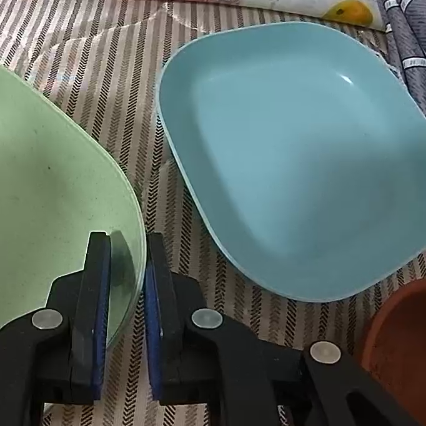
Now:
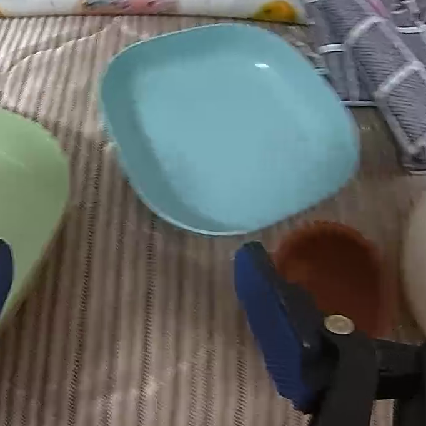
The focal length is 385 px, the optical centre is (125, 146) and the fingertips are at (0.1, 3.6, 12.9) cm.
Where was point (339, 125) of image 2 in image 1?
out of view
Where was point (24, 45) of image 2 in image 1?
[53, 30]
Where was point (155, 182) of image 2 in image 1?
[223, 215]
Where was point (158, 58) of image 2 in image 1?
[226, 57]
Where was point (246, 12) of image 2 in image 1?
[316, 10]
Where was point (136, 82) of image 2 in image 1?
[199, 85]
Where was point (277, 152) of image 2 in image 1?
[364, 185]
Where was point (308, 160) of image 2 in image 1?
[400, 197]
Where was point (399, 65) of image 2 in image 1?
out of view
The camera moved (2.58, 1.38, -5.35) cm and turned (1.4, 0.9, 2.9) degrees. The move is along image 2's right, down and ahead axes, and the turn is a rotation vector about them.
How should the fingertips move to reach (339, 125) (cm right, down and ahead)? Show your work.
In image 1: out of view, so can't triangulate
Estimated depth ≈ 20.8 cm
Right of the camera ≈ 13.0 cm
Down from the camera ≈ -1.3 cm
Offset = (right, down, depth) - fingertips = (13.0, -1.3, 20.8) - (0.1, 3.6, 12.9) = (12.9, -4.9, 7.9) cm
Is that point where the fingertips would close? no
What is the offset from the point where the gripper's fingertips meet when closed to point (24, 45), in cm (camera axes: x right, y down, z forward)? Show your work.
In image 1: (53, 30)
Lens distortion: too large to triangulate
Estimated depth ≈ 29.2 cm
Right of the camera ≈ -8.0 cm
Down from the camera ≈ -8.1 cm
Offset = (right, down, depth) - fingertips = (-8.0, -8.1, 29.2) - (0.1, 3.6, 12.9) = (-8.1, -11.7, 16.3) cm
Is that point where the fingertips would close? no
